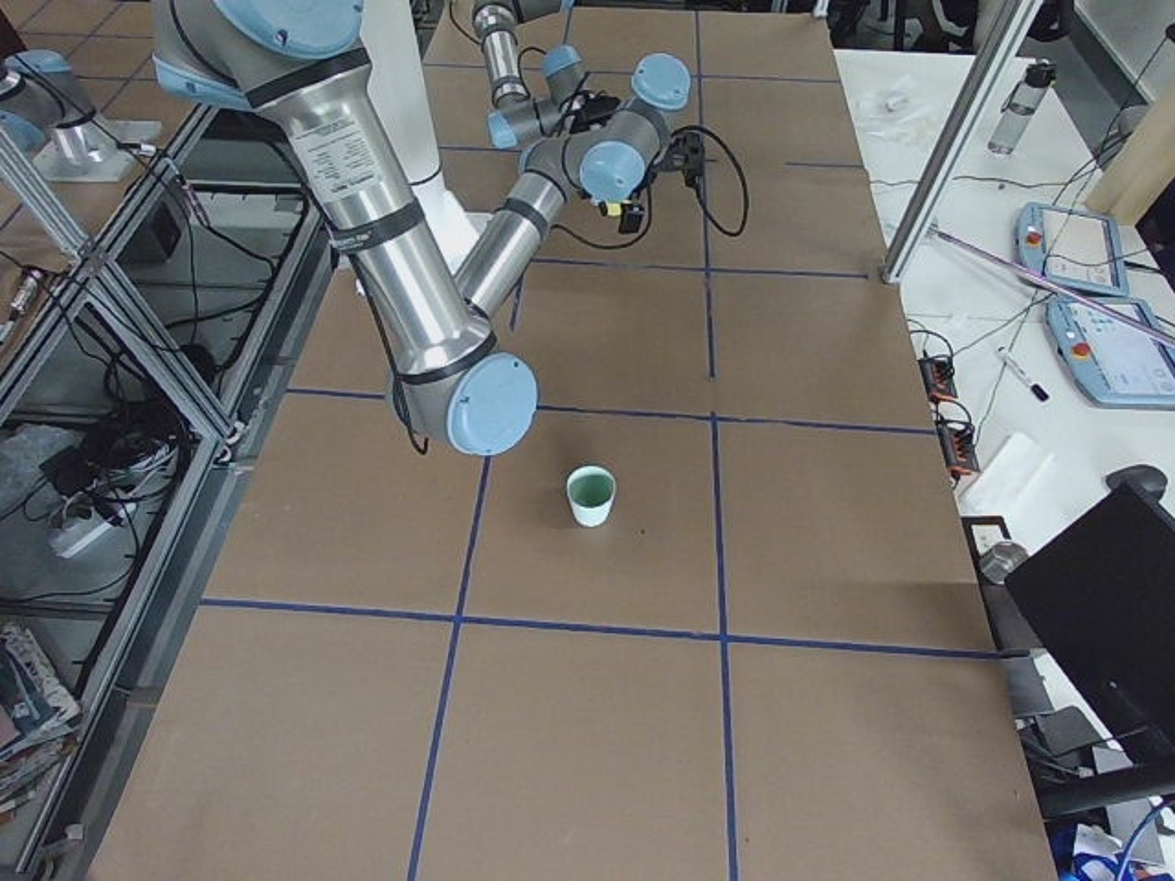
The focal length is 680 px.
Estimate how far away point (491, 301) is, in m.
0.912
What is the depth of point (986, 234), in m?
1.702
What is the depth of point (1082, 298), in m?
1.523
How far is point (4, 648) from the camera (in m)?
1.611
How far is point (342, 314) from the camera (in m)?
1.387
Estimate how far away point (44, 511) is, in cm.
194.8
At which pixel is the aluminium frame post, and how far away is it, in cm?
(1008, 32), 101.6 cm
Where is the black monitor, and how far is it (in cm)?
(1095, 602), 83.9 cm
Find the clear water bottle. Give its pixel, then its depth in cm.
(1025, 98), 181.4 cm
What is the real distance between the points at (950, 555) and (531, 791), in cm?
73.5
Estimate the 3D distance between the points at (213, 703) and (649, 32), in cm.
208.2
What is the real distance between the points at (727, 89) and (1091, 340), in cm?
111.5
